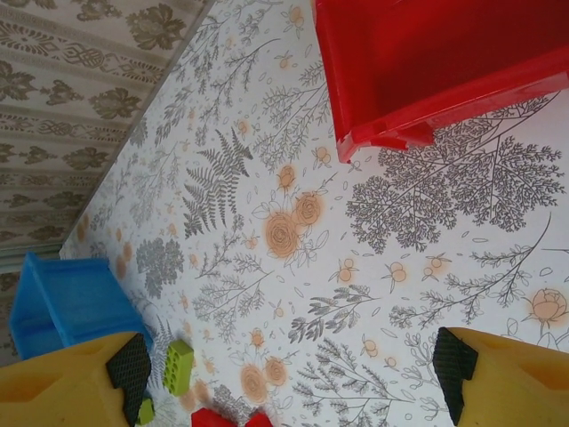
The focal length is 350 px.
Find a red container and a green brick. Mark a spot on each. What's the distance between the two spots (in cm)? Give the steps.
Red container: at (413, 67), depth ~ 24.8 cm
Green brick: at (180, 353), depth ~ 43.8 cm
Difference in the image plane ~ 36.2 cm
Depth difference = 43.8 - 24.8 = 19.0 cm
Total distance = sqrt(difference in the image plane**2 + depth difference**2) = sqrt(36.2**2 + 19.0**2) = 40.9 cm
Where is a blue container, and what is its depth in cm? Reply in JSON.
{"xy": [69, 302], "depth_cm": 47.9}
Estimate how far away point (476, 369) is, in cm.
7.5
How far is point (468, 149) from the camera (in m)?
0.229
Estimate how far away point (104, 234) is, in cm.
61.3
